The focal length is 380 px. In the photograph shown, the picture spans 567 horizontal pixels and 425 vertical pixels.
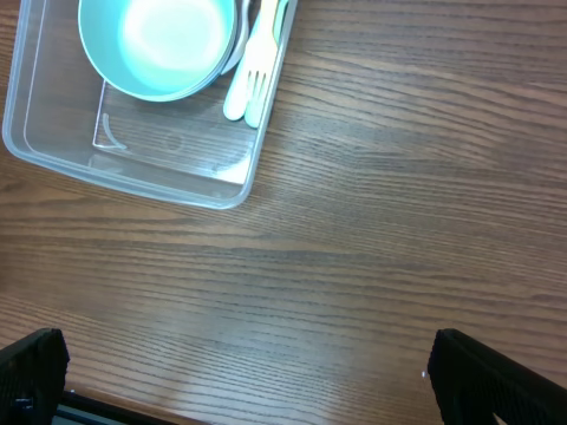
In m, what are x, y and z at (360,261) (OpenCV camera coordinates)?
(0.067, 0.043, 0.345)

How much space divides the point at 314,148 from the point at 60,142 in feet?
0.712

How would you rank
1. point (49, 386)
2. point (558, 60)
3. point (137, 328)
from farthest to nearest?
point (137, 328), point (558, 60), point (49, 386)

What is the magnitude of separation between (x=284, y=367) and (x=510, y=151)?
26.8cm

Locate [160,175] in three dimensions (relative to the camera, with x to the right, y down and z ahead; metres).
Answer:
(-0.115, -0.035, 0.347)

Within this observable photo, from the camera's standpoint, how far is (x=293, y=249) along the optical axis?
0.347 m

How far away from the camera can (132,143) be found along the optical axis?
34.7cm

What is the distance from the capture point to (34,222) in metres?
0.359

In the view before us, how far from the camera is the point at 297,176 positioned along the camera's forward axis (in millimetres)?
341

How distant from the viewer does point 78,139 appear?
0.332 metres

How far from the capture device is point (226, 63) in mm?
318

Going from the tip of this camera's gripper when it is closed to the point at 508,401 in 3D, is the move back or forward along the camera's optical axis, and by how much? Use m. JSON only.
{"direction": "back", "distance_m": 0.022}

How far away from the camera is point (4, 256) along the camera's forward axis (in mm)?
364

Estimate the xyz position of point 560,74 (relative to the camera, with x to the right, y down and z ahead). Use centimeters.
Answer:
(21.6, -10.8, 32.4)

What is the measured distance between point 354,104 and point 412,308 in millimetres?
183

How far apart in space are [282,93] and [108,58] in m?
0.149

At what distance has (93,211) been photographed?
35.5cm

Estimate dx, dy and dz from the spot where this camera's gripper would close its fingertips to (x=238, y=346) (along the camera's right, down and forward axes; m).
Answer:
(-0.033, 0.091, 0.264)

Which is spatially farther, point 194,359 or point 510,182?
point 194,359

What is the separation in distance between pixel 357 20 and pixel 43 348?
0.333m

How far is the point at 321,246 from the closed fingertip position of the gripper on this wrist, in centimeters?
25.5

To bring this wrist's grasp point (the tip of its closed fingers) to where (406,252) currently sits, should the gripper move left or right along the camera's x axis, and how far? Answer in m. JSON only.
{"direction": "right", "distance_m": 0.115}

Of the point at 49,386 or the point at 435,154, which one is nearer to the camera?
the point at 49,386

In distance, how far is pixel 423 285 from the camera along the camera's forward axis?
0.343 m

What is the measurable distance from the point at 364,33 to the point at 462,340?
11.81 inches

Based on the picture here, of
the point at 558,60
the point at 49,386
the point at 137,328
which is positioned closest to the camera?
the point at 49,386

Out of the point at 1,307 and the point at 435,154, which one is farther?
the point at 1,307
